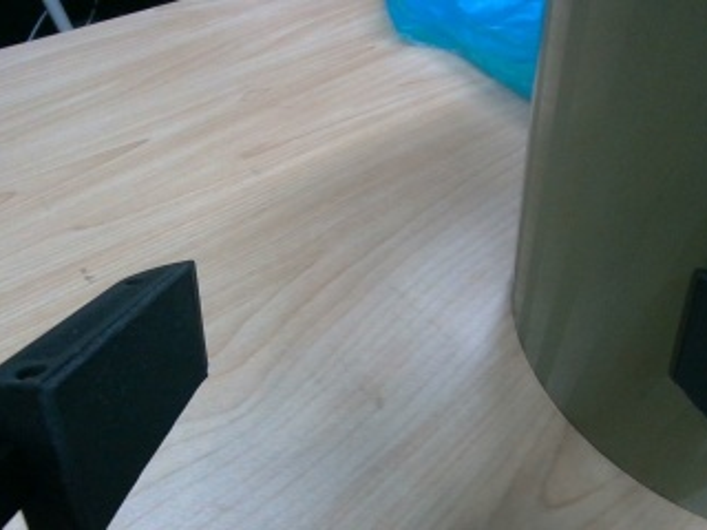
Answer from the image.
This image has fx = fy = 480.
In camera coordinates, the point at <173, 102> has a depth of 321 mm.
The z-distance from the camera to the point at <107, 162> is 281 mm.
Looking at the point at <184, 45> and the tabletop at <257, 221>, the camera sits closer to the tabletop at <257, 221>.
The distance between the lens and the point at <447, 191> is 244 mm.
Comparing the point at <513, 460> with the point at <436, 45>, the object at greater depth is the point at <436, 45>.
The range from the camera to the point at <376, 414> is 168 mm.
